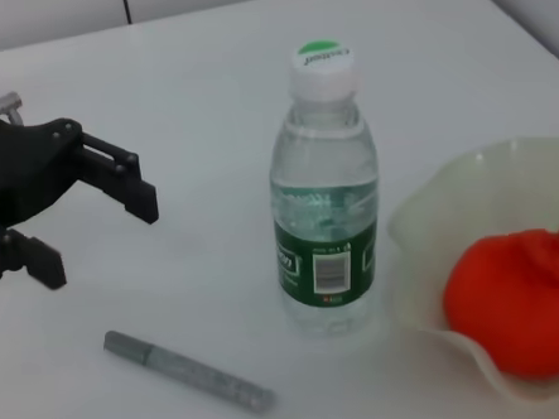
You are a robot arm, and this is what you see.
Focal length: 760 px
With the gripper opened to 13 centimeters, will the bottle located at 326,202 fit between the fingers?
Yes.
What's the depth to the bottle located at 326,202?
Estimated at 40.6 centimeters.
depth from camera for the glue stick located at 187,372
Somewhere near 45.1 centimeters.
